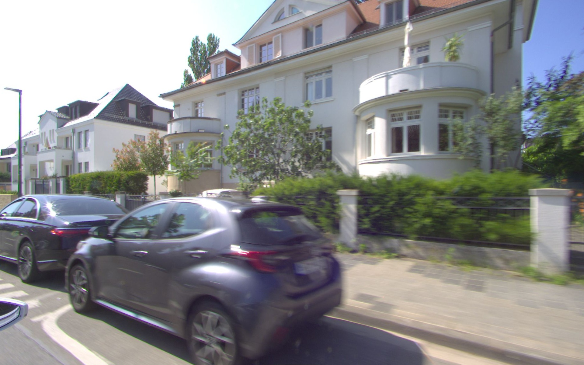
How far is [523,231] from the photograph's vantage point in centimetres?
519

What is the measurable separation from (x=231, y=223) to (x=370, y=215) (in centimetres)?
475

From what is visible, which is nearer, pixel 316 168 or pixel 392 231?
pixel 392 231

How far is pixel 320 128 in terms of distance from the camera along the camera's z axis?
14648 millimetres

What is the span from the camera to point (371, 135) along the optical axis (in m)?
13.7

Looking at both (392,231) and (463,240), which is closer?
(463,240)

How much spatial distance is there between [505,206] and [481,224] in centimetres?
51

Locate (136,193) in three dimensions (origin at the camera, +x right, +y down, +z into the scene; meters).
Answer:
(-7.24, 0.24, 13.89)

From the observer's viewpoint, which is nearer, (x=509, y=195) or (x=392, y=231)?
(x=509, y=195)

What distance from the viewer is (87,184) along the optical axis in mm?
15459

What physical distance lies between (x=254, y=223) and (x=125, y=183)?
12957 millimetres

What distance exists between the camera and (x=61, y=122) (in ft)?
109

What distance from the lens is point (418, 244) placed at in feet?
20.1

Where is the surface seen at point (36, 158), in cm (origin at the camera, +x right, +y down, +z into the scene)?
(-3027, -337, 3535)

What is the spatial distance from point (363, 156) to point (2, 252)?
12369 millimetres

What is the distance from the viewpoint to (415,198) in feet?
20.7

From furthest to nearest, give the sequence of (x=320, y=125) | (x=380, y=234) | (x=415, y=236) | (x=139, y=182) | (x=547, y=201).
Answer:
(x=320, y=125)
(x=139, y=182)
(x=380, y=234)
(x=415, y=236)
(x=547, y=201)

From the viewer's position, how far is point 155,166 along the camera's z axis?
16.1 meters

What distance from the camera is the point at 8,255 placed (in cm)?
613

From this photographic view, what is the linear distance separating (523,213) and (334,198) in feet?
12.2

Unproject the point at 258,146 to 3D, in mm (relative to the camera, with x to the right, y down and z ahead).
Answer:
(-1585, -1894, 14131)

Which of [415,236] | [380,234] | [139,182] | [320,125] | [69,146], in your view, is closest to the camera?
[415,236]

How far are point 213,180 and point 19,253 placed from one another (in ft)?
46.0
